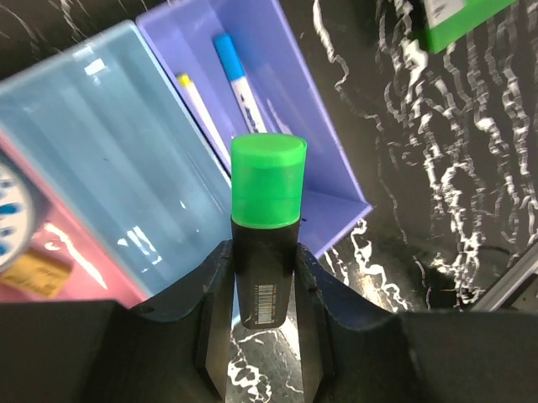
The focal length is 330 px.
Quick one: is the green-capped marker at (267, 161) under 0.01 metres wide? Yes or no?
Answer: No
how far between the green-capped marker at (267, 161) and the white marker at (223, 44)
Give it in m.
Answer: 0.162 metres or so.
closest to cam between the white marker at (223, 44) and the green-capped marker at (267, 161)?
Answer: Pretty sure it's the green-capped marker.
